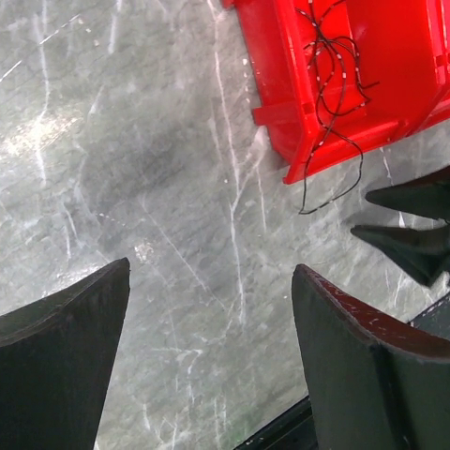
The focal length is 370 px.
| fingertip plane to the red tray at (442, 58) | 17.6 centimetres |
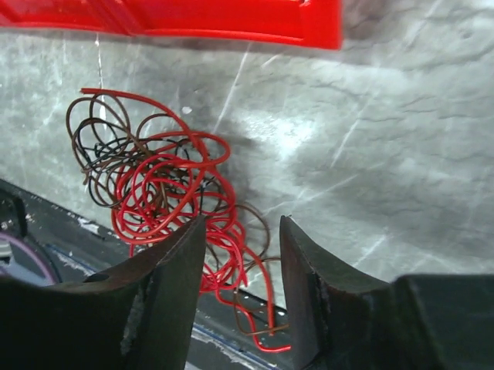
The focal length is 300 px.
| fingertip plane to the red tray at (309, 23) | 4.7 centimetres |
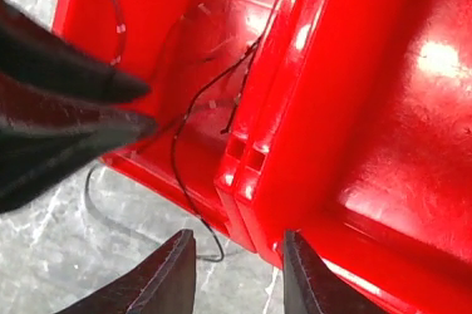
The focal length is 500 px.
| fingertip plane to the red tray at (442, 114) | 8.4 centimetres |
